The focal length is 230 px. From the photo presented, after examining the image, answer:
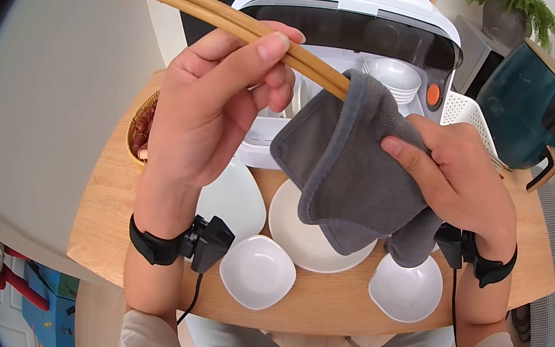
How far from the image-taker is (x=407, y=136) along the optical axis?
0.135 m

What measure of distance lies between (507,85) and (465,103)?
0.121 meters

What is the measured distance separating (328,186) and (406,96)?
35.3cm

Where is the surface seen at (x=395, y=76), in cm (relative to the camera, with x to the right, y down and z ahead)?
(23.7, -20.9, 41.4)

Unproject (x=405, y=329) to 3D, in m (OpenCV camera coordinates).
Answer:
(0.187, 0.245, 0.262)

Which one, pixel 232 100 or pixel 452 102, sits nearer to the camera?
pixel 232 100

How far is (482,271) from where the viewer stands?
14.8 centimetres

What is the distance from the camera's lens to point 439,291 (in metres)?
0.246

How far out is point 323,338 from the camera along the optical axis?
84.6 centimetres

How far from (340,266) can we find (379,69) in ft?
1.249

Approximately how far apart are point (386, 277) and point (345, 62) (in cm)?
43.2

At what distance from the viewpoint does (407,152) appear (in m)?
0.145

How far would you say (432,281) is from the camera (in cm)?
25.5

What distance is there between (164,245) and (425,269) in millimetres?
338

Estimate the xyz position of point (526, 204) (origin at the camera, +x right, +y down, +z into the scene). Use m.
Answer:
(0.596, 0.070, 0.319)

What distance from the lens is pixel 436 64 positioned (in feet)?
1.274

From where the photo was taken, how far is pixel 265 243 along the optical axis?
31.6 centimetres

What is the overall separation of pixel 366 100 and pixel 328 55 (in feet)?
1.371

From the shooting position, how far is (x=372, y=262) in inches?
12.61
